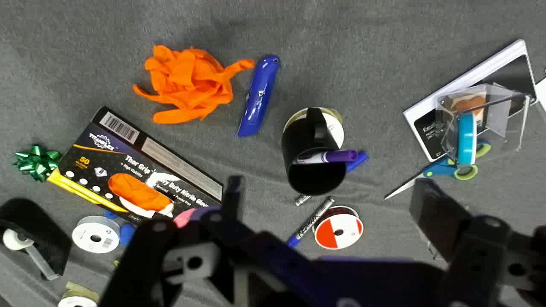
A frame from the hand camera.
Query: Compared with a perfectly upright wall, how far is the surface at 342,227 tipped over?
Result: about 79 deg
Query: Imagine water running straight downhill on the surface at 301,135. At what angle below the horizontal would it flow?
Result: about 87 deg
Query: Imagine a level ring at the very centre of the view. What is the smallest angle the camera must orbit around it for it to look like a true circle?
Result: about 32 deg
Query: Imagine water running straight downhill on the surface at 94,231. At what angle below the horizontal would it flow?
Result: about 3 deg
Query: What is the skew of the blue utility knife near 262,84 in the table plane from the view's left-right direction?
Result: about 72 deg
